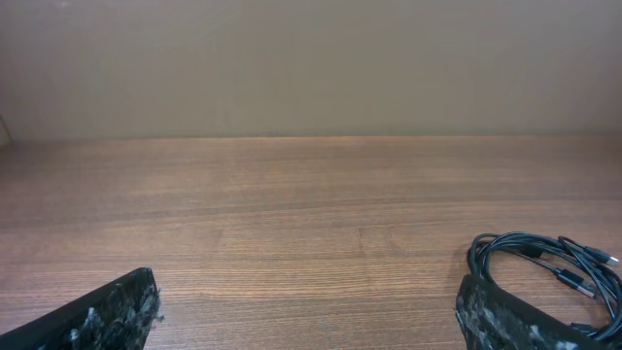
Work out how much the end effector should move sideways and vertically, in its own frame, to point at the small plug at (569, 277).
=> 256mm to the right; 154mm down
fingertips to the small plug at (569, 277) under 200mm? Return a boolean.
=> False
